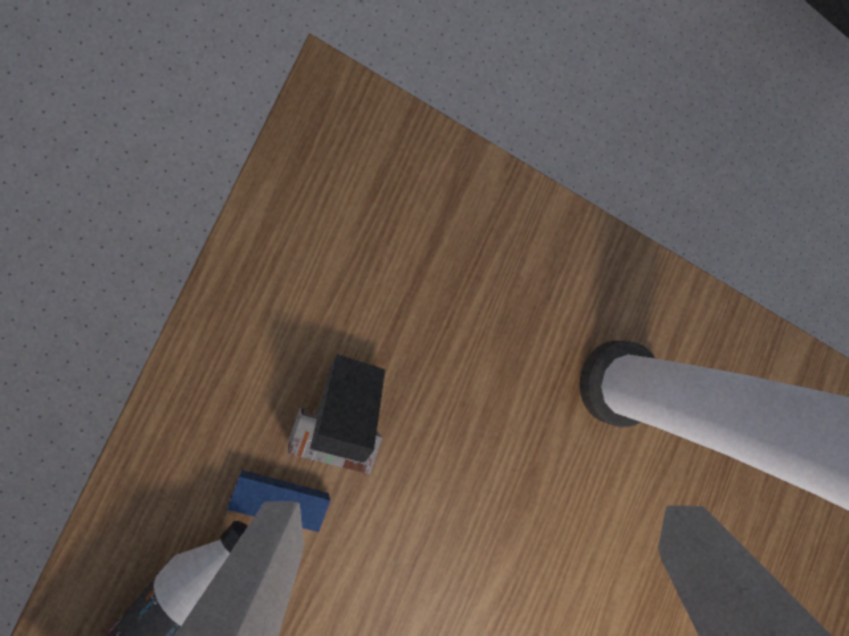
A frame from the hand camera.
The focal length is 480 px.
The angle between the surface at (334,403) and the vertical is 48°.
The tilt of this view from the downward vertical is 16°.
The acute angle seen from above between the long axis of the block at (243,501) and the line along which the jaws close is 21°.
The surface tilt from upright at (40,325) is 90°.
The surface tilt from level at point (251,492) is 0°.
